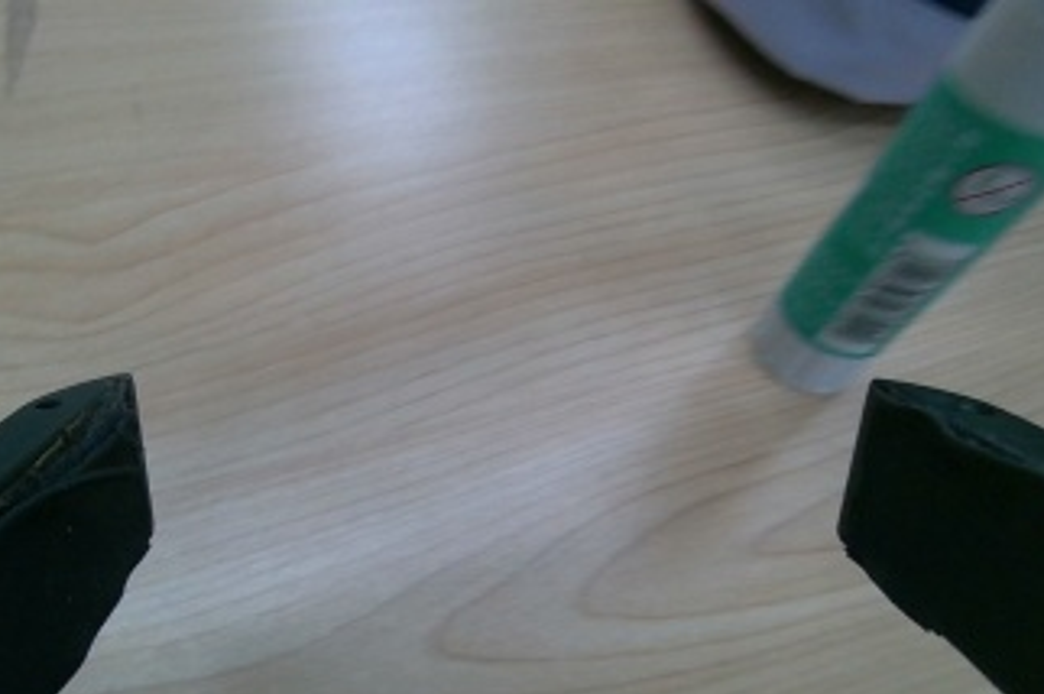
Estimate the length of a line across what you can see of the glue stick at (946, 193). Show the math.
Actual size ≈ 2.3 cm
Edges: (885, 150), (1001, 232)
Size in the image = √((1001 − 885)² + (232 − 150)²) = 142 px
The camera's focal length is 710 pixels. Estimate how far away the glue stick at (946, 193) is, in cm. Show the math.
Depth = focal length × actual size ÷ size in the image = 710 × 2.3 ÷ 142 = 11.5 cm
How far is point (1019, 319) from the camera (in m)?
0.18
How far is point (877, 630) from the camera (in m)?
0.14
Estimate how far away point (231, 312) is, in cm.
16.7
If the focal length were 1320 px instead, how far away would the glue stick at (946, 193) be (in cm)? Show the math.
Depth = focal length × actual size ÷ size in the image = 1320 × 2.3 ÷ 142 = 21.4 cm
